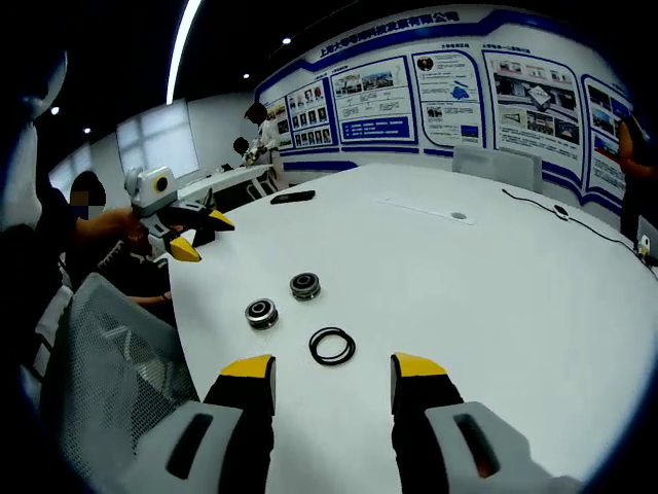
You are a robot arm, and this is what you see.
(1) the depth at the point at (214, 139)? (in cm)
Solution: 331.1 centimeters
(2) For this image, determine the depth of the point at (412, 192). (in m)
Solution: 0.644 meters
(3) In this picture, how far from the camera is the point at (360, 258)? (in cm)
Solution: 36.5 centimeters
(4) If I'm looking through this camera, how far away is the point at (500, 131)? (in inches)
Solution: 49.1 inches
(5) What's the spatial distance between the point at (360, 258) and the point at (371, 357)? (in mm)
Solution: 189 millimeters
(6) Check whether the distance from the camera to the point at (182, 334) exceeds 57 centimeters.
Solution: no
